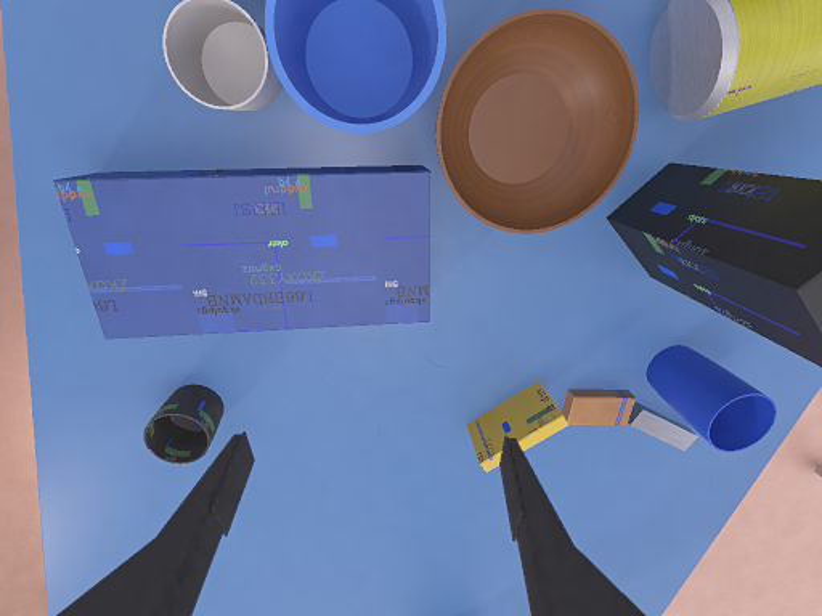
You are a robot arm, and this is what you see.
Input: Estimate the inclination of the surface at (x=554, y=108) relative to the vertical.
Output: approximately 90 degrees
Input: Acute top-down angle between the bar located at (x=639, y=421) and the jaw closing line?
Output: approximately 29 degrees
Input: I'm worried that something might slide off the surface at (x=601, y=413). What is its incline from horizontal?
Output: approximately 0 degrees
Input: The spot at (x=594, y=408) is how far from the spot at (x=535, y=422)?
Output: approximately 2.6 in
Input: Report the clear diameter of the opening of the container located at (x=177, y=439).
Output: approximately 1.5 in
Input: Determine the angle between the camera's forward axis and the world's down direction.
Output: approximately 23 degrees
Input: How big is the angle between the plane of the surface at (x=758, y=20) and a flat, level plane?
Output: approximately 15 degrees
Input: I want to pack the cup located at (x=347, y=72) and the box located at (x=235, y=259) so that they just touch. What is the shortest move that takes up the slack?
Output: approximately 0.8 in
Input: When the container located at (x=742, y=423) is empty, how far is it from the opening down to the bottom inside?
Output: approximately 2.5 in
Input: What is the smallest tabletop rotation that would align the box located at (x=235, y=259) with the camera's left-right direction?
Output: approximately 1 degree
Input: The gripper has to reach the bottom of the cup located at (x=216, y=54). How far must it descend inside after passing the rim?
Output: approximately 1.7 in
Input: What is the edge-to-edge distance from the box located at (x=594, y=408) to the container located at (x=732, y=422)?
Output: approximately 0.7 in
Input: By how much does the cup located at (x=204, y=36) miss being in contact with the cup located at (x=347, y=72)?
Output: approximately 0.2 in
